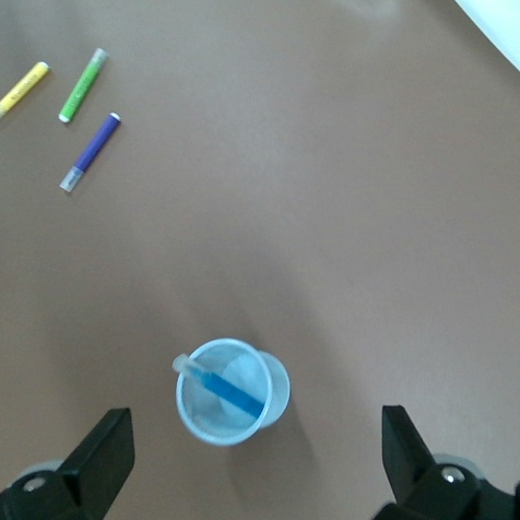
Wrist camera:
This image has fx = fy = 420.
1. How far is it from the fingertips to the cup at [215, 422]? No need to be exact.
11 inches.
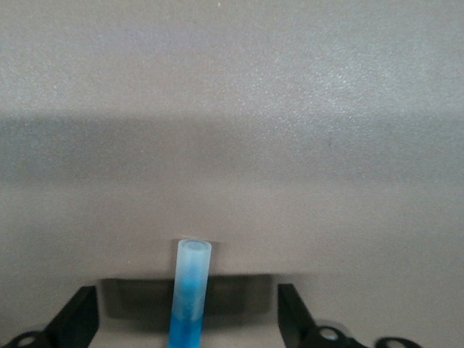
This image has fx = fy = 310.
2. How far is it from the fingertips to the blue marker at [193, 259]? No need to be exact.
1 inch.
